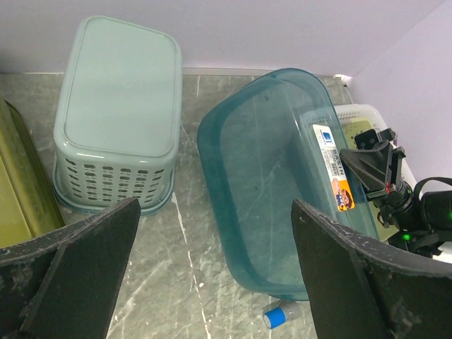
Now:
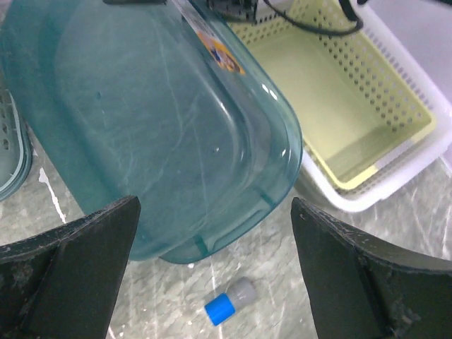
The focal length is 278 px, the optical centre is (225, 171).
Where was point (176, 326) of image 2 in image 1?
[244, 323]
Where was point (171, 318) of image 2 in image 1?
[241, 317]
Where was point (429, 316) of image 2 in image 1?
on the gripper
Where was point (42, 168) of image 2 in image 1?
[174, 192]
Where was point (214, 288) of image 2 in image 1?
[269, 303]
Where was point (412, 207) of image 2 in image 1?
hidden
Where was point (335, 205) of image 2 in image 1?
hidden
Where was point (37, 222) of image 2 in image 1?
[167, 229]
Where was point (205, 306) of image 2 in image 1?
[264, 314]
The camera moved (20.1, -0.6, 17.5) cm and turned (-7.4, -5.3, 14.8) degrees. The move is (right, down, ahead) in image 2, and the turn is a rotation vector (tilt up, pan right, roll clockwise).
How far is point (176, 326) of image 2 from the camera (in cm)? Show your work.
In image 1: (244, 323)
Lens distortion: small
With the camera's turn undone = (244, 323) rotated by (7.4, 5.3, -14.8) degrees = (300, 269)
Parallax in x = 300 - 176 = 124 px
Pixels from centre = 300 - 225 = 75 px
Depth = (focal length × move right - pixels from centre × move ahead) / parallax = (278 × 20.1 - 75 × 17.5) / 124 = (5587.8 - 1312.5) / 124 = 4275.3 / 124 = 34.5 cm
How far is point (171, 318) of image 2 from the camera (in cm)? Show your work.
In image 1: (241, 317)
Lens distortion: small
With the camera's turn undone = (241, 317) rotated by (7.4, 5.3, -14.8) degrees = (296, 264)
Parallax in x = 296 - 171 = 125 px
Pixels from centre = 296 - 225 = 71 px
Depth = (focal length × move right - pixels from centre × move ahead) / parallax = (278 × 20.1 - 71 × 17.5) / 125 = (5587.8 - 1242.5) / 125 = 4345.3 / 125 = 34.8 cm
